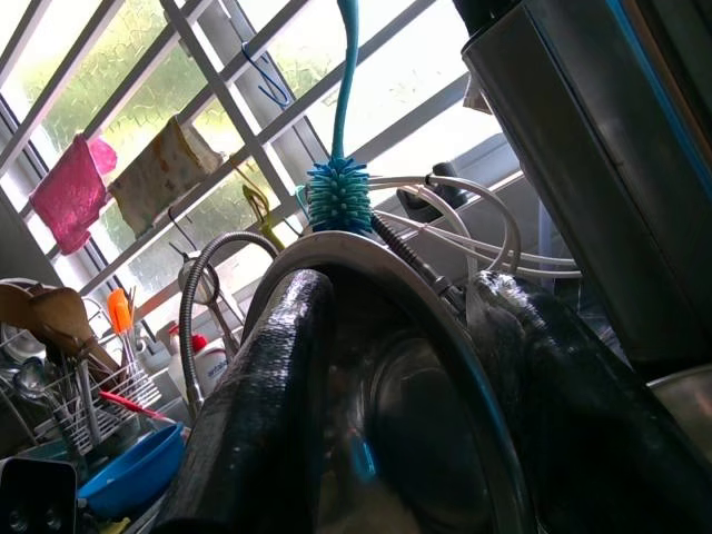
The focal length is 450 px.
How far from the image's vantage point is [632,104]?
222mm

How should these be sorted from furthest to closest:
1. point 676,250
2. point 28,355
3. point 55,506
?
point 28,355, point 676,250, point 55,506

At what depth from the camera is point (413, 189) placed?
57.3cm

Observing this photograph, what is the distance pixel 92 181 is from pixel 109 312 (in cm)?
24.4

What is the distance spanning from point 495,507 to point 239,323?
719 millimetres

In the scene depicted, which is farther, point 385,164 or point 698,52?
point 385,164

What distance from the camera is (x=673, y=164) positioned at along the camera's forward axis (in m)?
0.221

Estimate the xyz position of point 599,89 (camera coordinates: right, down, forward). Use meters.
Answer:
(0.126, -0.089, 0.227)

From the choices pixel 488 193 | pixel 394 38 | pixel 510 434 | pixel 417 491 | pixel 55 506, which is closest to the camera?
pixel 510 434

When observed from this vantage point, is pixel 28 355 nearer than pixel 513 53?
No

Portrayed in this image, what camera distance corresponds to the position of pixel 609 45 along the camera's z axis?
218 millimetres

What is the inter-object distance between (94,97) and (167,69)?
21.8 centimetres

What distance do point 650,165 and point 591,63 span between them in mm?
61

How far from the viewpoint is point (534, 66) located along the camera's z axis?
0.245 m

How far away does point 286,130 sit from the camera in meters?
0.690

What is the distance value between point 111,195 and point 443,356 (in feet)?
2.864

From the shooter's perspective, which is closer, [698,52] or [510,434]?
[510,434]

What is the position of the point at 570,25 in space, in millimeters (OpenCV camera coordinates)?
(109, -121, 224)

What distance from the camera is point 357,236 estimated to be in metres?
0.101

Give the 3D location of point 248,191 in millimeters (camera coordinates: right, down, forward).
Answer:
(-166, -106, 674)

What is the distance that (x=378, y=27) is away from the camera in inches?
22.44

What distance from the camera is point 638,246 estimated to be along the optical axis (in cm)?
24.8

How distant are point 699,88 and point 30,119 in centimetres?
113.1
